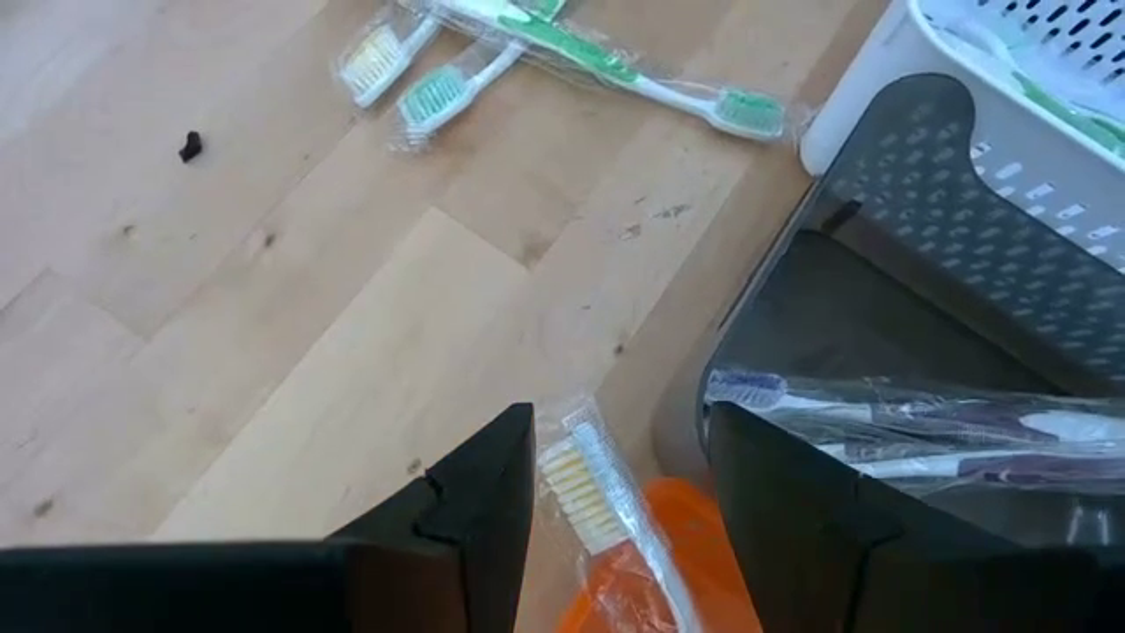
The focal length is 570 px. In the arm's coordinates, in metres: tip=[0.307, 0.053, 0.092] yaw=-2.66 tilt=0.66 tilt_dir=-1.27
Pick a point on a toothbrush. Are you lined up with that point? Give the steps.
Toothbrush: at (744, 113)
Going straight down, the gripper lands at: (558, 456)
Gap right in the image ≈ 0.078 m
Gap up in the image ≈ 0.142 m
Image right, in the arm's axes = (cos(yaw), sin(yaw)) = (cos(-2.66), sin(-2.66)) = (-0.886, -0.463)
Image up, in the arm's axes = (-sin(yaw), cos(yaw)) = (0.463, -0.886)
Move = gap right × image right + gap up × image up = 0.078 × (-0.886, -0.463) + 0.142 × (0.463, -0.886) = (-0.003, -0.162) m
Goal = tip + move = (0.307, 0.053) + (-0.003, -0.162) = (0.304, -0.109) m
Distance to move = √((-0.003)² + (-0.162)²) = 0.162 m
Lined up (within 0.02 m)? 0.162 ≥ 0.02, so no
